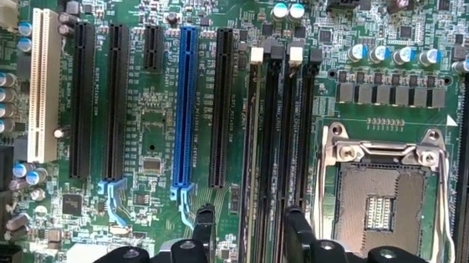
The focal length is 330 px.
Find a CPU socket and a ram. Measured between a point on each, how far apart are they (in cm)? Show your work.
CPU socket: pixel (383, 204), depth ≈ 18.9 cm
Ram: pixel (251, 172), depth ≈ 19.0 cm
Offset in the image plane ≈ 7.9 cm
Depth offset = 19.0 - 18.9 = 0.1 cm
Total distance = √(offset in the image plane² + depth offset²) = √(7.9² + 0.1²) = 7.9 cm
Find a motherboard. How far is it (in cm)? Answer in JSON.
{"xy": [149, 113], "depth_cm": 19.4}
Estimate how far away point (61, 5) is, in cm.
19.2
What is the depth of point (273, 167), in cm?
18.9
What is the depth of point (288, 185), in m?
0.189
